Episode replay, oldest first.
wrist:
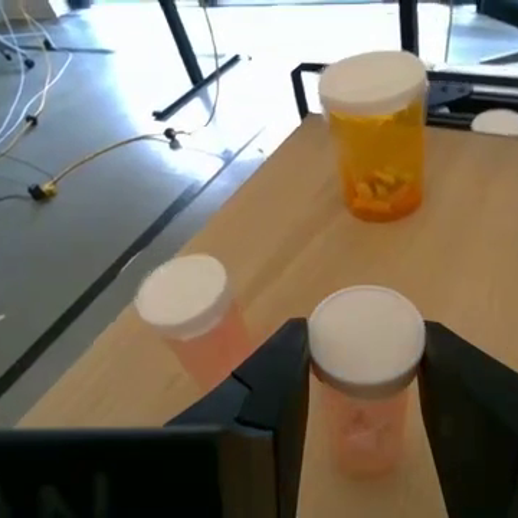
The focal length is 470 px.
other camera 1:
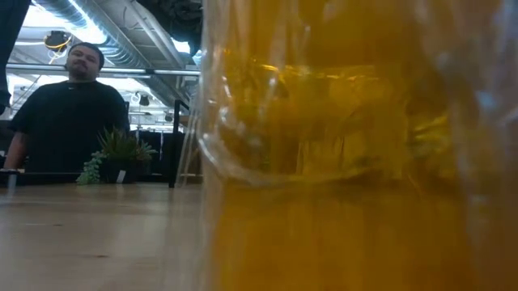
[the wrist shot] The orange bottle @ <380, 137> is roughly 3.9 centimetres across.
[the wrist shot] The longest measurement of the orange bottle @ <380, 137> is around 7.5 centimetres.
